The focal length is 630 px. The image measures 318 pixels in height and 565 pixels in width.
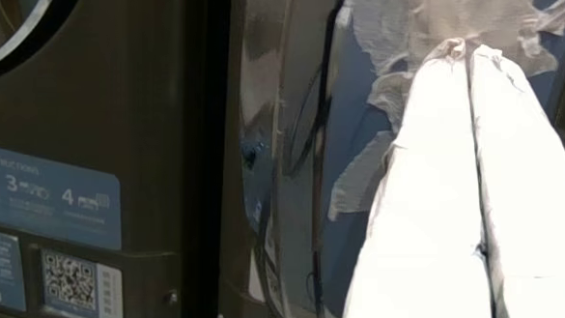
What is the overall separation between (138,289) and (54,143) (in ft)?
0.612

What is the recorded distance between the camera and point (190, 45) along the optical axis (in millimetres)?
629

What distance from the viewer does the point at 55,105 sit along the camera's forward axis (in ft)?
2.220

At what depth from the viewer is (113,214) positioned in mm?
717

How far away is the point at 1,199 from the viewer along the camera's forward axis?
76.2 cm

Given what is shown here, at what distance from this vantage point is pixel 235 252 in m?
0.671

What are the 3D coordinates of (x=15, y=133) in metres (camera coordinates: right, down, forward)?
(-0.267, -0.028, 0.713)

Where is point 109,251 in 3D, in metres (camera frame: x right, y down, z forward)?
(-0.181, 0.098, 0.744)

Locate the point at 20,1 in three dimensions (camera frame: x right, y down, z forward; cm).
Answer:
(-23.7, -14.8, 63.2)

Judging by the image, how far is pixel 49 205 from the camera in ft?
2.432

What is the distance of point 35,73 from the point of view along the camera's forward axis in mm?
668

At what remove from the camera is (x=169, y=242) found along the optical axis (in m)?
0.731

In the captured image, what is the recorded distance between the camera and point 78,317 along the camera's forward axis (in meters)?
0.810

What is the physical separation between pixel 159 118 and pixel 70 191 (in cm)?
13.9
